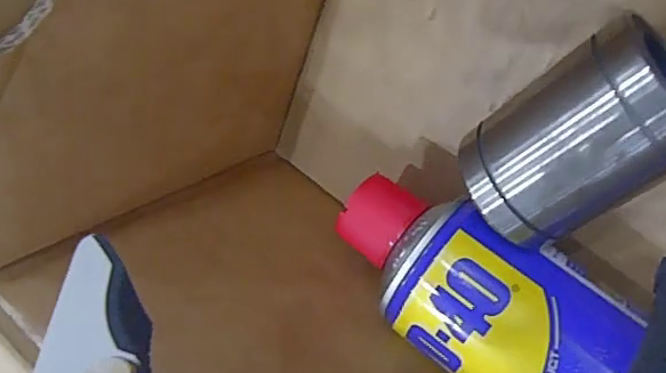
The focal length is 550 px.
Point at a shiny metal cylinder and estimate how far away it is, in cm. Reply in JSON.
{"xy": [617, 118], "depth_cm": 15.6}
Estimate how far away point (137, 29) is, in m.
0.172
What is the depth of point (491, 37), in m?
0.213
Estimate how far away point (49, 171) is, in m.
0.179
